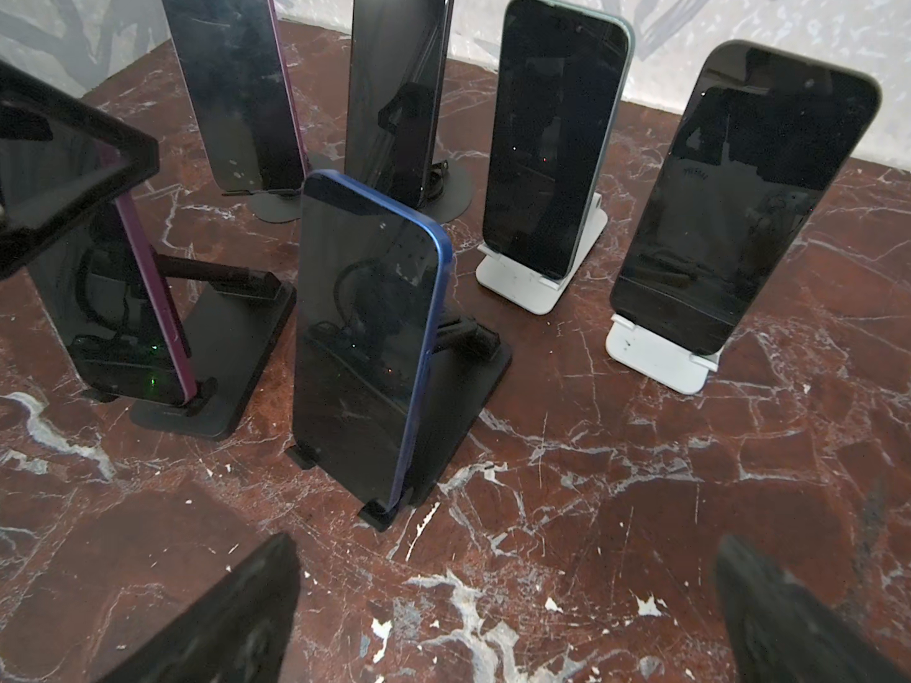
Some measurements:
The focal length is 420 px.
**Question:** Determine whether the black phone stand near [469, 363] is positioned to the right of the gripper in the frame. Write 1 for yes and 0 for no.
**Answer:** 0

**Question:** What distance is the blue-edged phone near [377, 257] from the robot's fingertips (millimeters)?
**Answer:** The fingertips are 109 millimeters from the blue-edged phone near [377, 257].

**Question:** By how much should the gripper move forward to bring its tips level with the black phone stand near [469, 363] (millimeters)?
**Answer:** Approximately 179 millimeters.

